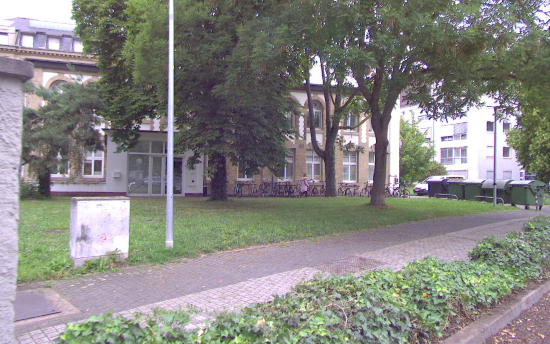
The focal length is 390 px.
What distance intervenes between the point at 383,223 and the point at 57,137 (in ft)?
43.0

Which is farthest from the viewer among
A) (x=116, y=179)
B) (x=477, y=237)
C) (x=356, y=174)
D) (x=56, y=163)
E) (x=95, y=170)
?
(x=356, y=174)

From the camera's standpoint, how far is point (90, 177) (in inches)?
925

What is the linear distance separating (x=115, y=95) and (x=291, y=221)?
1117 cm

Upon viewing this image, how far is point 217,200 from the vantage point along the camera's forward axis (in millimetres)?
18230

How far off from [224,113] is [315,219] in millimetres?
4249

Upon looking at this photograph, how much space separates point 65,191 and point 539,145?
123ft

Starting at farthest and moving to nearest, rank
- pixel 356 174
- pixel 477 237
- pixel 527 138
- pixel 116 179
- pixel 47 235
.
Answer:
pixel 527 138
pixel 356 174
pixel 116 179
pixel 477 237
pixel 47 235

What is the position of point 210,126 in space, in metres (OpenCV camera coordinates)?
(-2.03, -1.36, 12.18)

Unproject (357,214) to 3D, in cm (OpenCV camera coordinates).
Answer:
(265, 130, 1296)

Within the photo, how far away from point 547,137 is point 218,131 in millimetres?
33383

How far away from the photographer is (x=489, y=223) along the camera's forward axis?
11763mm

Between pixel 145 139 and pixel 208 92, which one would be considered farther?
pixel 145 139

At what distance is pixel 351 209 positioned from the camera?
14066mm

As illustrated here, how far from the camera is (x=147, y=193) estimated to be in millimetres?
22715

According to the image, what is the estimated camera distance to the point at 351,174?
29.8 meters

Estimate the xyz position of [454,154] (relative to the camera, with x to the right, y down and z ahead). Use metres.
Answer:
(24.11, -2.24, 54.86)

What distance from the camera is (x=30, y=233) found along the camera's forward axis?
25.7 feet

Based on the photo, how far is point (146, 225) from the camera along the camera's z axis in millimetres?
9191

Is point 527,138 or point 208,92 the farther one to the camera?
point 527,138

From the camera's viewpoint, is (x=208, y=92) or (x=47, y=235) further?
(x=208, y=92)

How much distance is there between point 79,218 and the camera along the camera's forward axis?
5477 mm

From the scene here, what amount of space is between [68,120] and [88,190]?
247 inches
